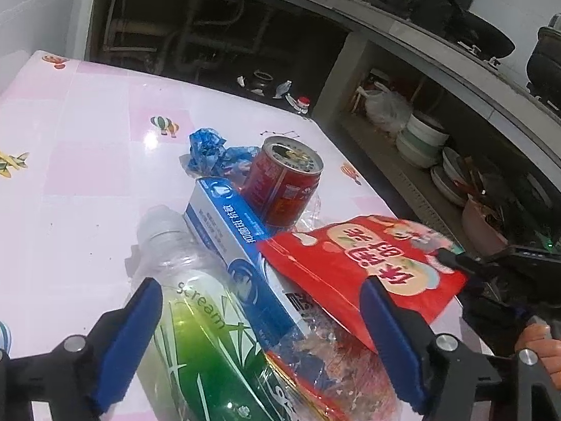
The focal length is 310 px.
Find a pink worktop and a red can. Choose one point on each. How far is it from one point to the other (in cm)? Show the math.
Pink worktop: at (57, 194), depth ≈ 25.4 cm
Red can: at (286, 179), depth ≈ 26.6 cm
Gap across the image ≈ 21.8 cm
Depth gap = 26.6 - 25.4 = 1.2 cm
Straight-line distance = √(gap across the image² + depth gap²) = √(21.8² + 1.2²) = 21.8 cm
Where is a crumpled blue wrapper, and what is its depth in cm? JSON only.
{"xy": [214, 147], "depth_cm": 35.2}
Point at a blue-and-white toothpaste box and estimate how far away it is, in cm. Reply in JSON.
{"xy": [235, 245], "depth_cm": 23.8}
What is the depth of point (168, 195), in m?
0.312
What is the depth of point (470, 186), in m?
0.755
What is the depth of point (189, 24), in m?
1.255
